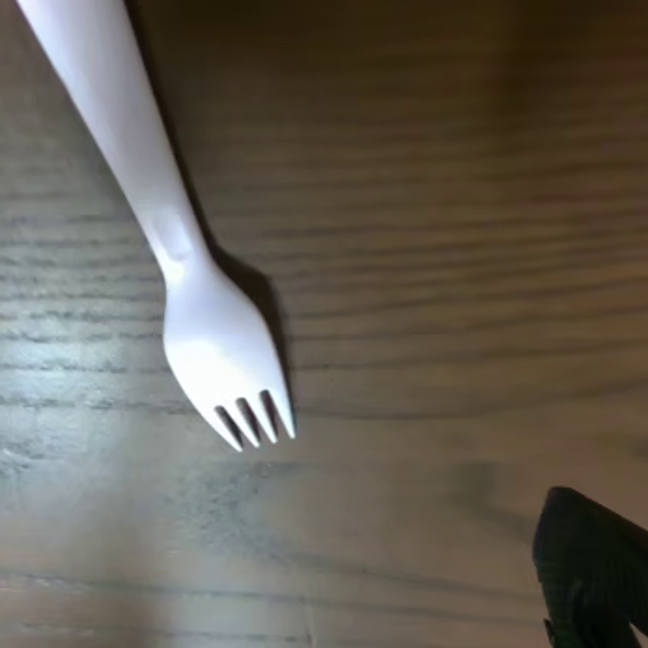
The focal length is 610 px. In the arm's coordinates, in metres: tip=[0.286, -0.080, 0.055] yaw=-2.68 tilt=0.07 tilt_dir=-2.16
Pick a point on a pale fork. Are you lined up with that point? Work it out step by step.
Pale fork: at (219, 348)
Going straight down, the gripper lands at: (224, 359)
Error right in the picture ≈ -0.001 m
Error up in the picture ≈ 0.004 m
Picture right, in the arm's axes = (cos(yaw), sin(yaw)) = (cos(-2.68), sin(-2.68)) = (-0.895, -0.445)
Picture up, in the arm's axes = (-sin(yaw), cos(yaw)) = (0.445, -0.895)
Move = error right * picture right + error up * picture up = -0.001 * (-0.895, -0.445) + 0.004 * (0.445, -0.895) = (0.003, -0.003) m
New position = tip + move = (0.286, -0.080) + (0.003, -0.003) = (0.289, -0.083) m
Length of the move = sqrt(0.003^2 + (-0.003)^2) = 0.004 m
Lined up (within 0.02 m)? 0.004 < 0.02, so yes
